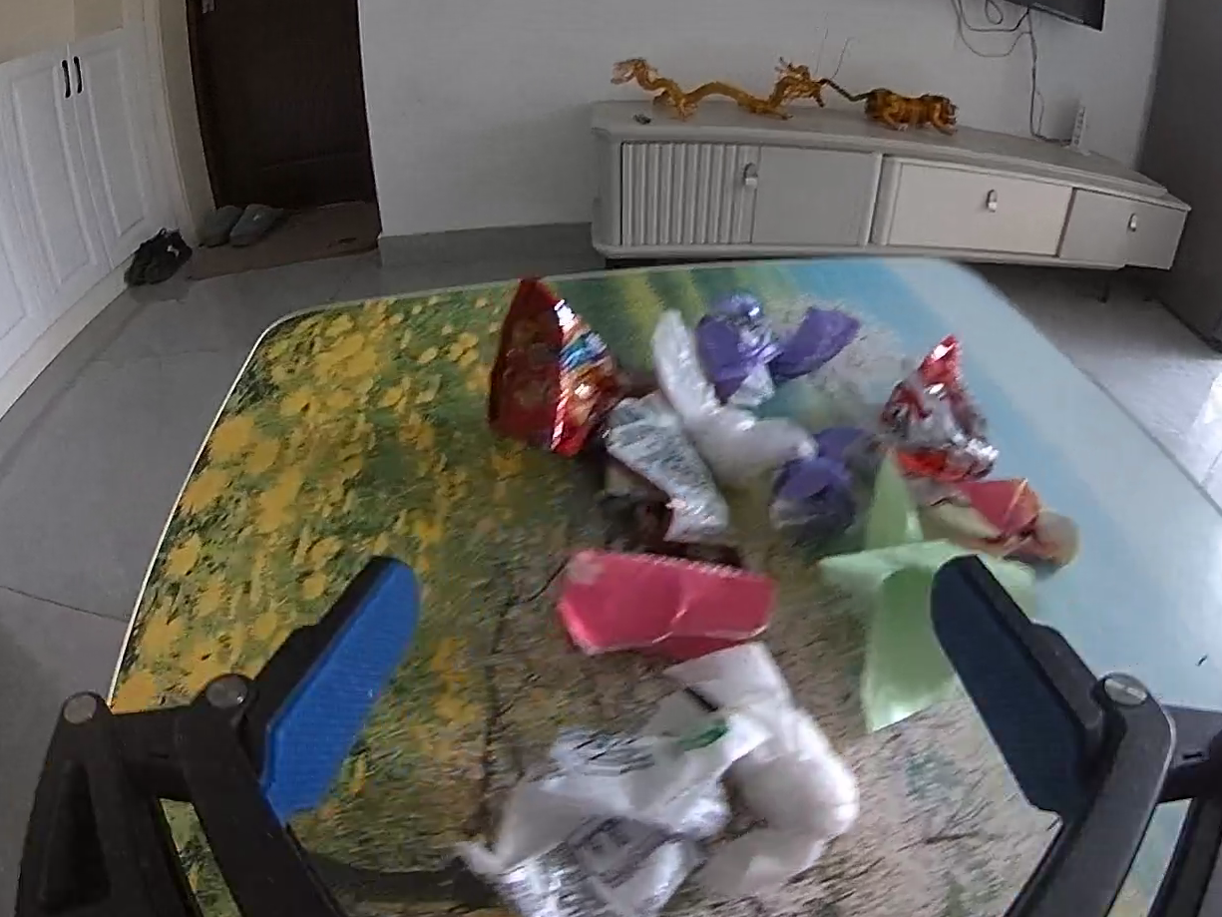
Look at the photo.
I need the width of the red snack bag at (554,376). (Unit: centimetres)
Close to 6.2 cm.
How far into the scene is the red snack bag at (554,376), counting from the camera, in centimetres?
27.1 cm.
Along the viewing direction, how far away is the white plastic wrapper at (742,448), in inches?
About 10.3 in from the camera.
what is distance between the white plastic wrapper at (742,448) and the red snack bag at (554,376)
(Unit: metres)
0.089 m or so.
